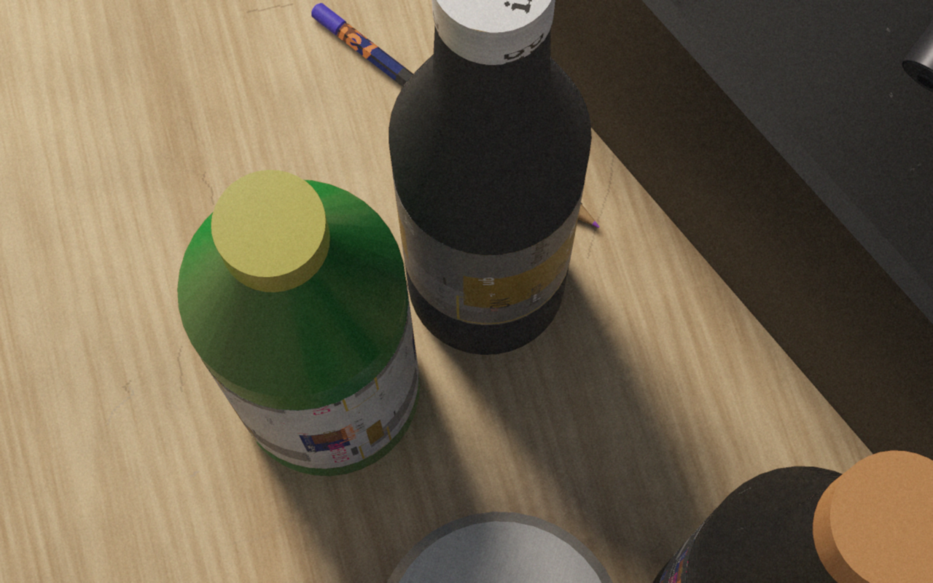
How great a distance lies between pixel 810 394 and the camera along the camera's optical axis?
566 millimetres

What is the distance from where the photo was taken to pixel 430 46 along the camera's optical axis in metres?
0.610

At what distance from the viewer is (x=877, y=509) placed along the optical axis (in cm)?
32.1

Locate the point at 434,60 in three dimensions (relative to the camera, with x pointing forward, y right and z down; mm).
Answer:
(398, -8, -60)

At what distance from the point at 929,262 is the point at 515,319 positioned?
0.166 metres

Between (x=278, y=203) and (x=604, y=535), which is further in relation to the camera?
(x=604, y=535)

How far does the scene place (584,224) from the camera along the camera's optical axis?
23.11 inches

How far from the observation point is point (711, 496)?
0.555 m

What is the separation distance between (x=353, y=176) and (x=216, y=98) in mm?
64

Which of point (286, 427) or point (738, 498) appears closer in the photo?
point (738, 498)

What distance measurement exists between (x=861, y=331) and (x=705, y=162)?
3.06 inches

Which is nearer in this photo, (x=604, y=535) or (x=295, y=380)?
(x=295, y=380)

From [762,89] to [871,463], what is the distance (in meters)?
0.301

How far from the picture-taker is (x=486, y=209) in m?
0.433

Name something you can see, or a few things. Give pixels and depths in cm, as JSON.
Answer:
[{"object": "bottle", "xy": [303, 321], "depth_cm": 42.2}]

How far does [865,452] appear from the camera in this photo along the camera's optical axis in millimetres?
559

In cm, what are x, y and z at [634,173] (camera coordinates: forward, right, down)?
(59.0, 6.5, -4.6)

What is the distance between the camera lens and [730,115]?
0.479 metres
